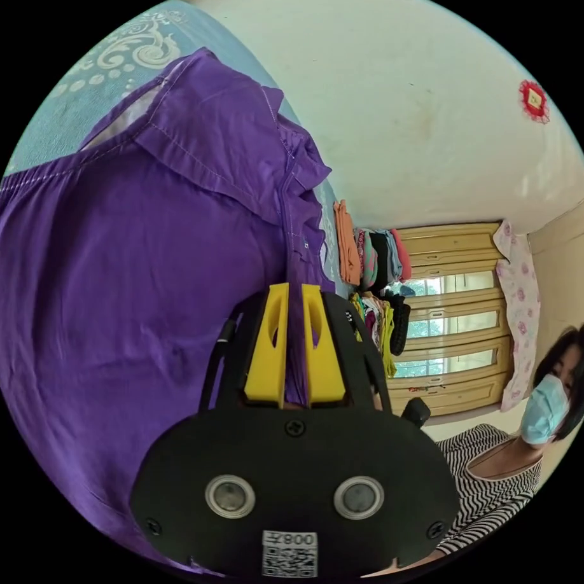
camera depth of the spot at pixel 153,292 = 5.2 inches.
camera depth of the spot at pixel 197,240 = 6.9 inches.
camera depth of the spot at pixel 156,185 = 5.1 inches.
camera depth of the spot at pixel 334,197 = 44.2 inches.
